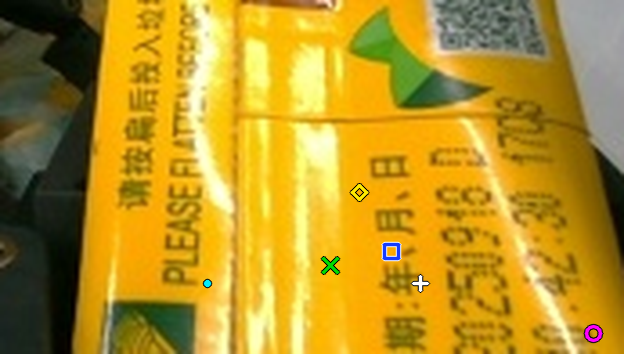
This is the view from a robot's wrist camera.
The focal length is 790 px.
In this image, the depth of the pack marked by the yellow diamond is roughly 7.2 cm.
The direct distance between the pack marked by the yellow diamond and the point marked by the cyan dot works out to 1.6 cm.
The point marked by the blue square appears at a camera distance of 6.9 cm.
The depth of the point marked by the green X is 6.9 cm.
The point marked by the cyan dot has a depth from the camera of 6.8 cm.
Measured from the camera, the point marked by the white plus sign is 6.8 cm away.
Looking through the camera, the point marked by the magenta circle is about 6.7 cm away.
